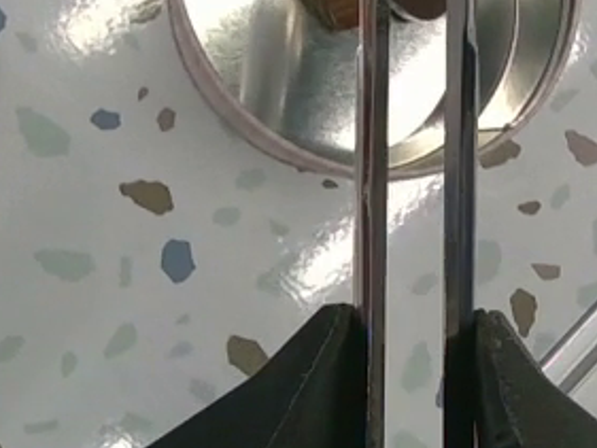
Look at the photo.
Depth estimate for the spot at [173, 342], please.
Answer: 32.1 cm.
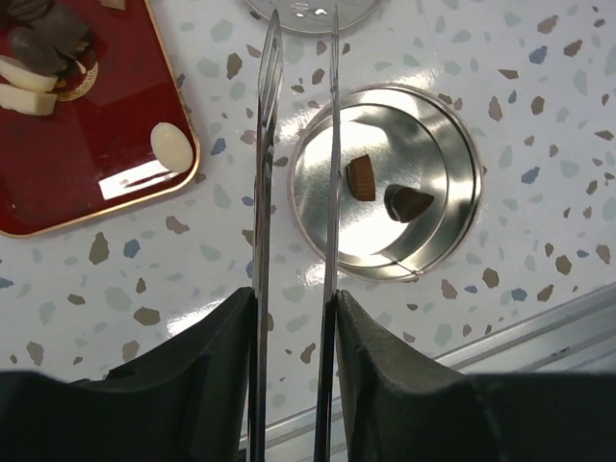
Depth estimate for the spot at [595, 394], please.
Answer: 3.2 cm.
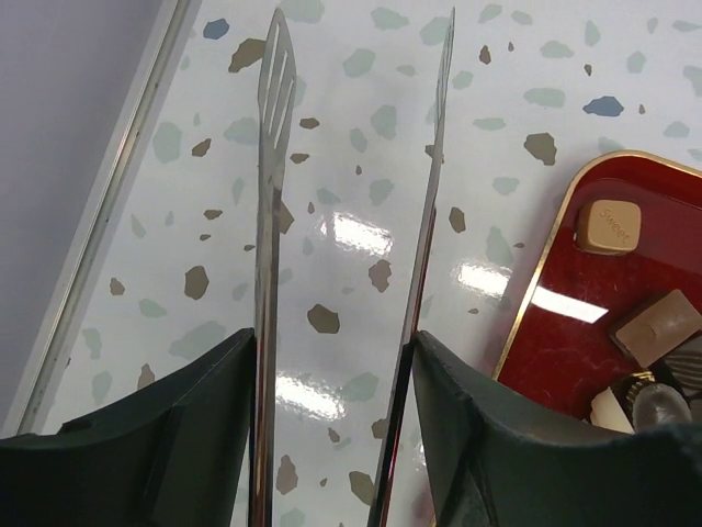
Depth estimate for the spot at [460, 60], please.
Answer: 23.2 cm.
